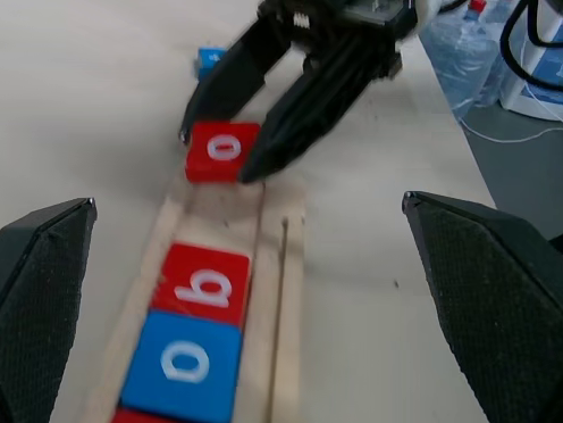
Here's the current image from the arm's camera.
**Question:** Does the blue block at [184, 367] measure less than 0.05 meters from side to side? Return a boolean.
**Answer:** true

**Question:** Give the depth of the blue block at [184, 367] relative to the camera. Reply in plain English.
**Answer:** The camera's distance to the blue block at [184, 367] comes out to 0.128 meters.

